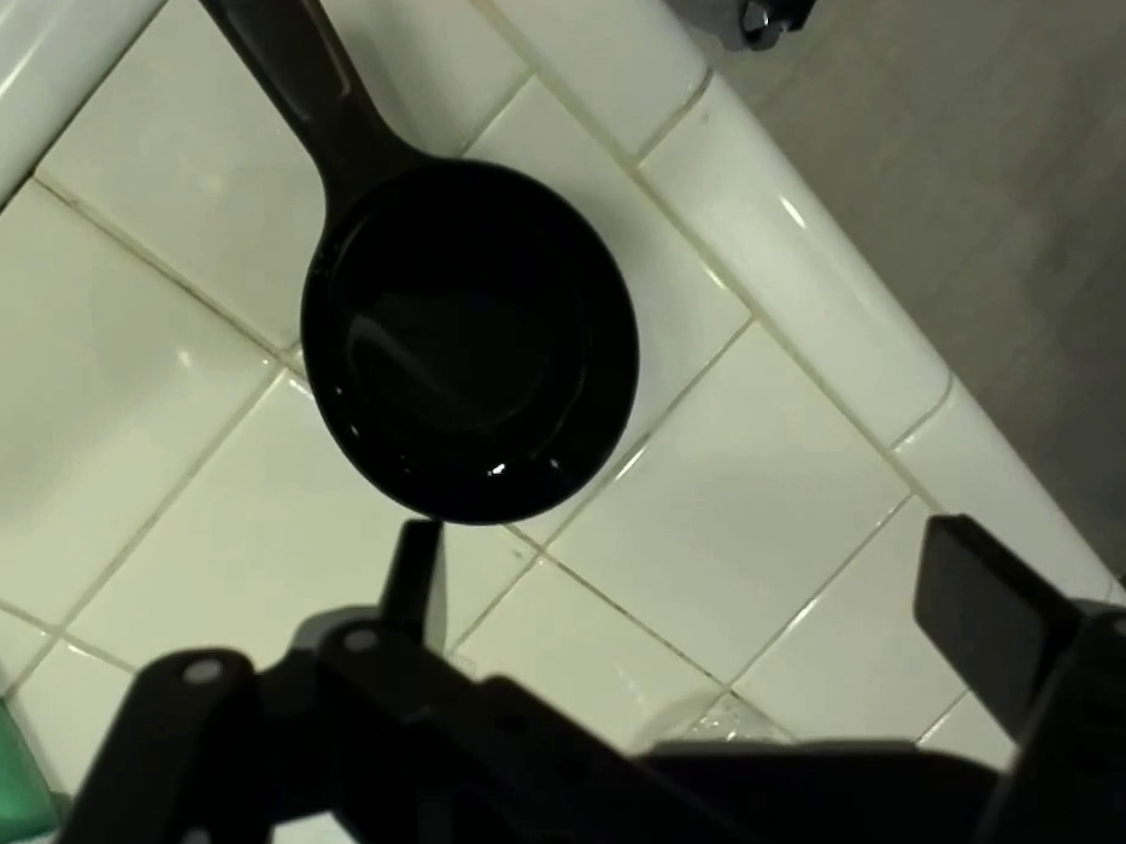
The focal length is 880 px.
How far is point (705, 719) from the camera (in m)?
0.370
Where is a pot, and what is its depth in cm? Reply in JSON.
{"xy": [468, 343], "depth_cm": 25.8}
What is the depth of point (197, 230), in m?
0.249
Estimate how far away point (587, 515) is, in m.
0.318
